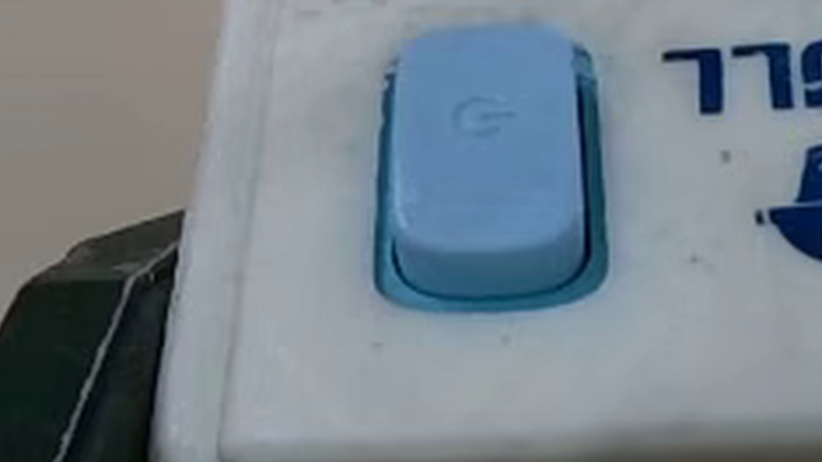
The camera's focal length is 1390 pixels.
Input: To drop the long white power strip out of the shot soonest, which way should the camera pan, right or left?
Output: left
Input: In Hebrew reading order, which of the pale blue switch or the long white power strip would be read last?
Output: the pale blue switch
